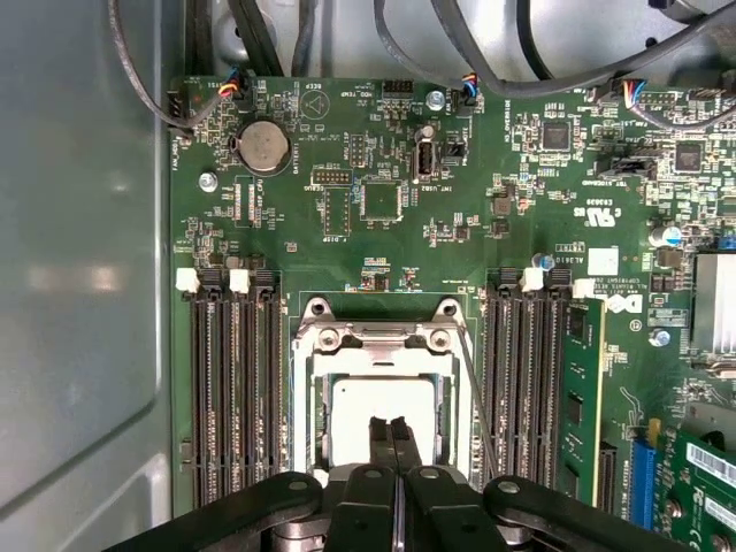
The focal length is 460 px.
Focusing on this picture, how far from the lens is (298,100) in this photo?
192 millimetres

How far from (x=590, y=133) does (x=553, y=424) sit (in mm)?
127

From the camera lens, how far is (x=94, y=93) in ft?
0.463

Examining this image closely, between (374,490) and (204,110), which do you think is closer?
(374,490)

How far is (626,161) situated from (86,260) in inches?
7.98

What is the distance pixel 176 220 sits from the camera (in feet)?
0.633

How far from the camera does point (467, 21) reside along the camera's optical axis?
206mm

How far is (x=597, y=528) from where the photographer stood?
8.8 centimetres

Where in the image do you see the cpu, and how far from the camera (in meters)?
(351, 420), 0.191 meters

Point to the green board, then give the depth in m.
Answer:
(380, 207), 0.195 m

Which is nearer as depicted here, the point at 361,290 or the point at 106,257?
the point at 106,257

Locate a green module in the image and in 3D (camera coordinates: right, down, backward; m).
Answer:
(581, 392), at (0.085, 0.043, -0.179)

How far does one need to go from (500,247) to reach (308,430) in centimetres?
11.5

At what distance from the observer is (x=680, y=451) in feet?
0.582

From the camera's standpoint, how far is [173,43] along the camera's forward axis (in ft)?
0.629

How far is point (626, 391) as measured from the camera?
0.202 metres

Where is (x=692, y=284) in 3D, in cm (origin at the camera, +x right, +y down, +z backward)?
(14.5, 0.0, -20.0)

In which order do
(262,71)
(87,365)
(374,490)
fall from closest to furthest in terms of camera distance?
(374,490)
(87,365)
(262,71)

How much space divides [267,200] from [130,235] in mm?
55

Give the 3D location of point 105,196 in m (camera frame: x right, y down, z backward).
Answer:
(-0.086, -0.029, -0.149)
